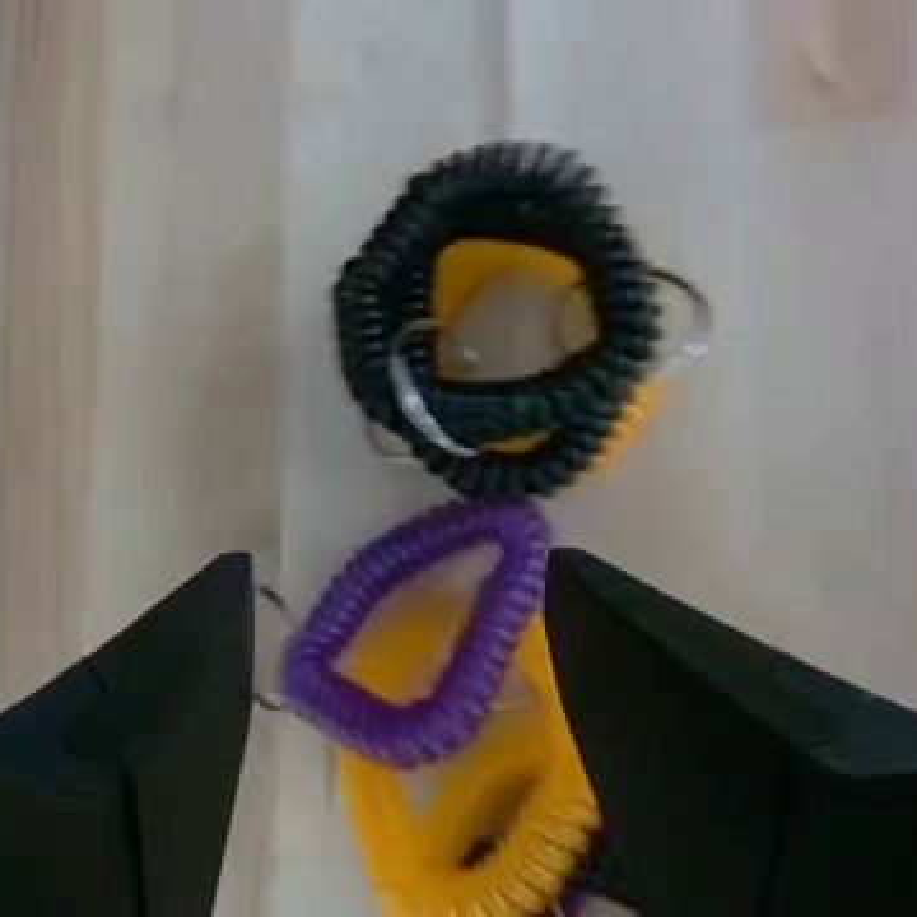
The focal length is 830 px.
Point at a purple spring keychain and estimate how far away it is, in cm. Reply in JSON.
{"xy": [411, 734], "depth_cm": 13.3}
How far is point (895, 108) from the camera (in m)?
0.145
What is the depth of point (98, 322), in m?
0.183
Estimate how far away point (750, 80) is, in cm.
15.2
